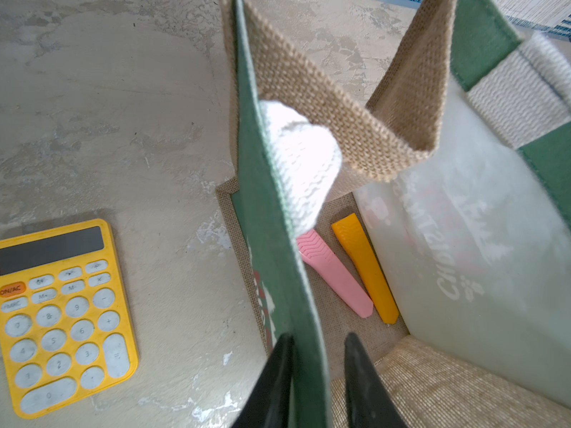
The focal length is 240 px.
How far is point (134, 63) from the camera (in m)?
0.277
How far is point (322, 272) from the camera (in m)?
0.279
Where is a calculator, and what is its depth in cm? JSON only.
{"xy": [59, 300], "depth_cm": 20.5}
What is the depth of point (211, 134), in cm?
28.6
